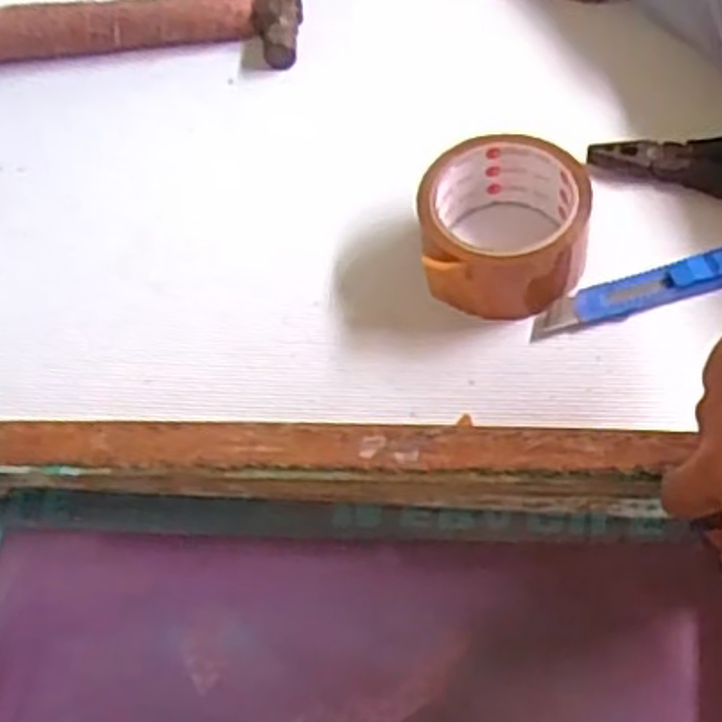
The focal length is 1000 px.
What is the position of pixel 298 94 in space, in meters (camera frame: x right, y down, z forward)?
(-0.041, -0.179, 0.686)

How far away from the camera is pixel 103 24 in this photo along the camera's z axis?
0.69 m

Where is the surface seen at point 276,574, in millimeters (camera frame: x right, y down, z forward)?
(-41, 104, 488)

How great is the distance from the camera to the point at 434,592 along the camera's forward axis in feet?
1.53

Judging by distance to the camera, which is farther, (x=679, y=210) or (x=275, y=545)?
(x=679, y=210)

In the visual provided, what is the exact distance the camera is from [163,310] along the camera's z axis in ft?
1.93

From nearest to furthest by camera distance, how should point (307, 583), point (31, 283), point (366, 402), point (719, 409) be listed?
point (719, 409) → point (307, 583) → point (366, 402) → point (31, 283)

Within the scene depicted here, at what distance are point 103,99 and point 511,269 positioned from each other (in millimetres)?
310

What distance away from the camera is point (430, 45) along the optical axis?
0.70m

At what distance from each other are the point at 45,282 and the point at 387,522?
0.26 m

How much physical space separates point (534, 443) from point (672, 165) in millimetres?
219

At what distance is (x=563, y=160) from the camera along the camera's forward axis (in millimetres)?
554

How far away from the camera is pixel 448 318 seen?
0.57 metres

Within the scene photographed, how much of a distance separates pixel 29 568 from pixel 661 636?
310 mm

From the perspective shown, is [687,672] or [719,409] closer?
[719,409]

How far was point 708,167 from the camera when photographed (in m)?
0.58

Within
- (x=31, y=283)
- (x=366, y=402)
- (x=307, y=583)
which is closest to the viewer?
(x=307, y=583)

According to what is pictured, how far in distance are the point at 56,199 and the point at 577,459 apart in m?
0.37

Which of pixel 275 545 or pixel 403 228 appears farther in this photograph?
pixel 403 228

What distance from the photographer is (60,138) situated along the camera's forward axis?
670 mm

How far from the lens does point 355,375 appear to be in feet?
1.80

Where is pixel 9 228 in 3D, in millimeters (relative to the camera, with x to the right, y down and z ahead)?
(-212, -80, 628)

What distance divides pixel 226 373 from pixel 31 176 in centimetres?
20.8
